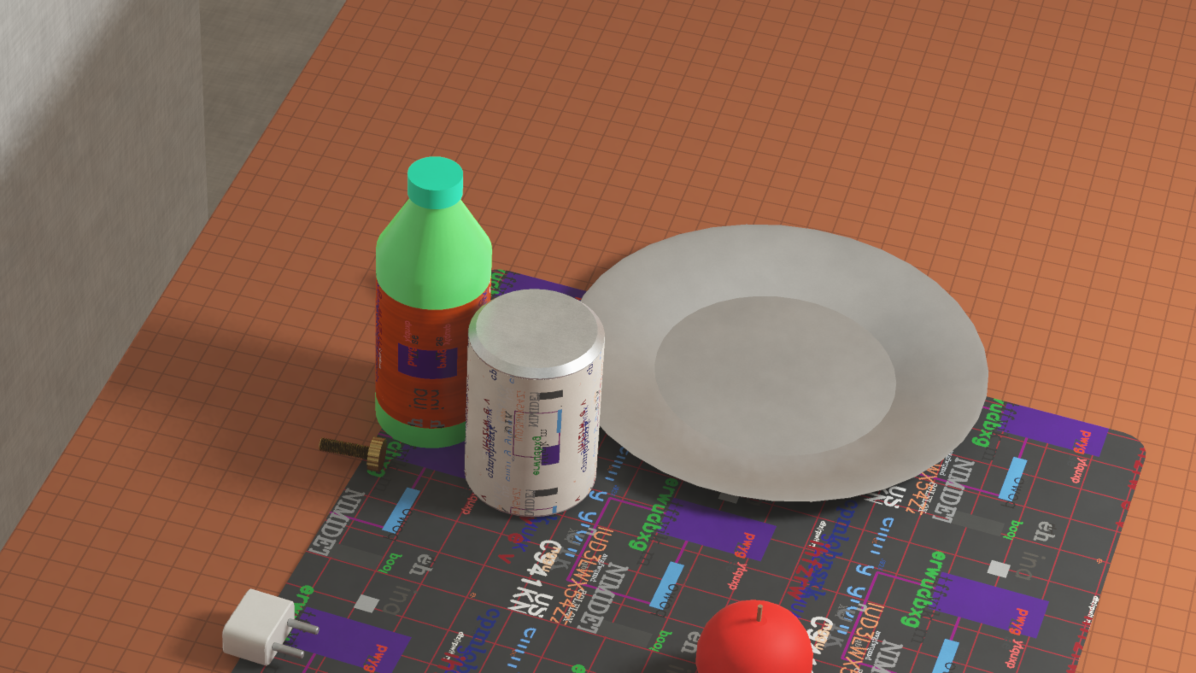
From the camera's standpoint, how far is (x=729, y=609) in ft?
5.35

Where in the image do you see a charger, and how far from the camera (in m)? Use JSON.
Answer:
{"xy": [262, 628], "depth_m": 1.649}

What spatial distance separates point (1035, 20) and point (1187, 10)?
0.11 m

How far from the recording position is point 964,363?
184.5 cm

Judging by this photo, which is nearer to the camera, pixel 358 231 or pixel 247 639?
pixel 247 639

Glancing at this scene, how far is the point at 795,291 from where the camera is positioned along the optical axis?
1903mm

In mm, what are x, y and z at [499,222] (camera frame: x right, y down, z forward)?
(-61, -71, 1952)

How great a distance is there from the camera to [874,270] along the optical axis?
1.91 metres

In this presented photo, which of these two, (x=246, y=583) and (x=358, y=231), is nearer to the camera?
(x=246, y=583)

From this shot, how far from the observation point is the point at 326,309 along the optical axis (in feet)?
6.17

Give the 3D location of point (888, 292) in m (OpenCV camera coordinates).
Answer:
(0.175, -0.026, 1.896)

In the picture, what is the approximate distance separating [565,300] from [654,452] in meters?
0.11

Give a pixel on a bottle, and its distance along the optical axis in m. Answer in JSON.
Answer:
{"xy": [428, 307], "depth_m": 1.722}

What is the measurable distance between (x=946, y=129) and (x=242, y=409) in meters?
0.52

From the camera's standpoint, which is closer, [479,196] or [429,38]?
[479,196]

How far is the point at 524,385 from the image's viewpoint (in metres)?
1.68

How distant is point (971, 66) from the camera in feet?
6.90

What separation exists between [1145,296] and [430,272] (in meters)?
0.48

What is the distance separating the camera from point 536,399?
1.69m
